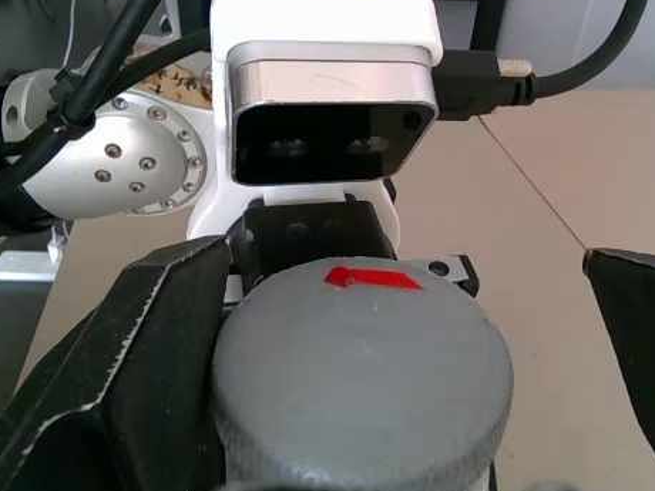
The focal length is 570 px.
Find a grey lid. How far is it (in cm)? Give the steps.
Position in the image: (375, 389)
Edge pixels: (217, 346), (508, 415)
Apparent span = √((508 − 217)² + (415 − 346)²) = 299 px
Real span ≈ 4.5 cm
Depth = focal length × real span ÷ apparent span = 570 × 4.5 ÷ 299 = 8.6 cm
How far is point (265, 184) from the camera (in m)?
0.137
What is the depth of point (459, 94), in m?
0.143
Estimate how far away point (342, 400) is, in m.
0.078
